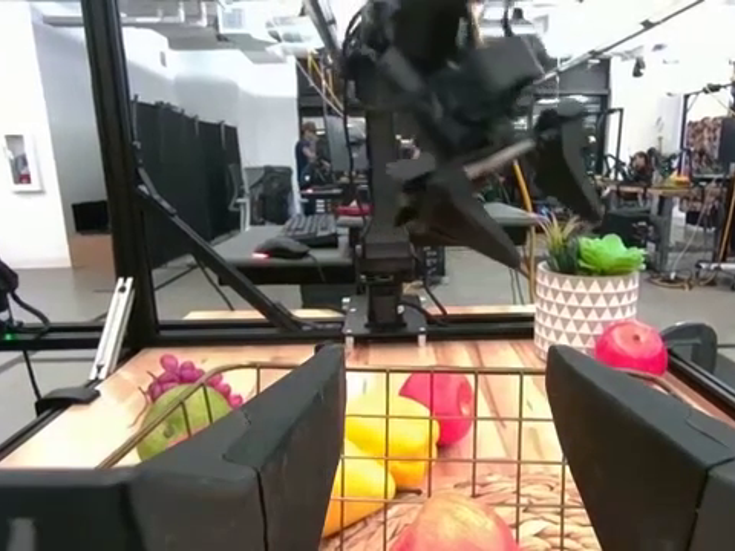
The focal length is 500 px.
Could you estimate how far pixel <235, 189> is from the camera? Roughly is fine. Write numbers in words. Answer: five hundred fifty-one centimetres
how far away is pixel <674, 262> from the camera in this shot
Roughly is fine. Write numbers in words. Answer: four hundred forty-five centimetres
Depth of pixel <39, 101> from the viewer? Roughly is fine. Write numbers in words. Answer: four hundred fifty-two centimetres
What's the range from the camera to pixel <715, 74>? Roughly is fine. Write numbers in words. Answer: four hundred seventy-eight centimetres
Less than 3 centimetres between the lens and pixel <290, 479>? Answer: no
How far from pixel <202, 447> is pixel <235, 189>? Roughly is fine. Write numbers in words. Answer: five hundred seventy centimetres
